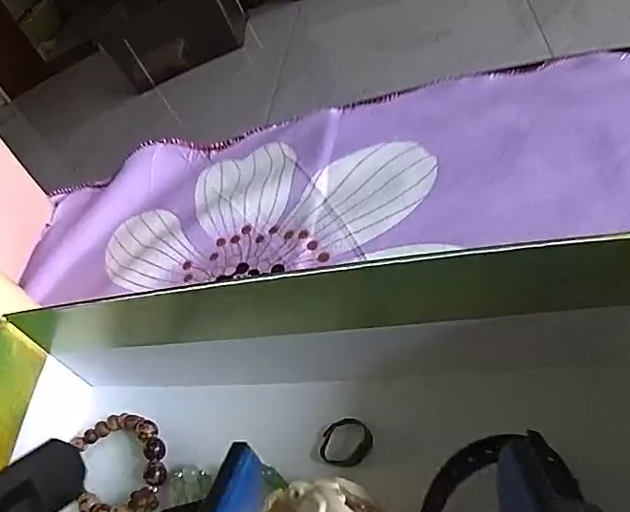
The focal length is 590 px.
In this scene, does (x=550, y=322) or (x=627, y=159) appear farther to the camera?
(x=627, y=159)

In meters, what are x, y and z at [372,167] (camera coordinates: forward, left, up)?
(0.330, -0.032, 0.050)

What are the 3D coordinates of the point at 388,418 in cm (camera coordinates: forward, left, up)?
(22.3, -2.8, -6.3)

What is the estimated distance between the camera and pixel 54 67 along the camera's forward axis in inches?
93.93

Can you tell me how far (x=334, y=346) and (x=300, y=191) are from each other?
0.14 metres

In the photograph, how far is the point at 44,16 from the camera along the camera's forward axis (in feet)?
8.72

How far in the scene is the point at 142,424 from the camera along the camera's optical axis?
262mm

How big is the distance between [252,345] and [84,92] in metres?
2.02

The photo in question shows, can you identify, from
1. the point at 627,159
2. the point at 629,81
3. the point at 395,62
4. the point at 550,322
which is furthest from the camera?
the point at 395,62

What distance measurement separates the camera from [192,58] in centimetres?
162.3

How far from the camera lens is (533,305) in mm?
181

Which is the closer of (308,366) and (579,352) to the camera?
(579,352)

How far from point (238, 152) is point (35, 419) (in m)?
0.22

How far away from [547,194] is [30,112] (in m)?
2.34

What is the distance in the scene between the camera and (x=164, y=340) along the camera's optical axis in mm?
242

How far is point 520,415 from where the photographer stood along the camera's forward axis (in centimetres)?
19.9

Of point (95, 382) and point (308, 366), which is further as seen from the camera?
point (95, 382)

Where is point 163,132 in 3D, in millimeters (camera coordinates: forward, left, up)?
(1483, 400, 326)

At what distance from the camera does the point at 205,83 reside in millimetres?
1557

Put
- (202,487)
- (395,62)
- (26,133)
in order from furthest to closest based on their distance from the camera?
(26,133) > (395,62) > (202,487)

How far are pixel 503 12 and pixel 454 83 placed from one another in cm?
104.6

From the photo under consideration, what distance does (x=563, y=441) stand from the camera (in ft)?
0.61

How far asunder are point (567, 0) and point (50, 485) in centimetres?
138.5
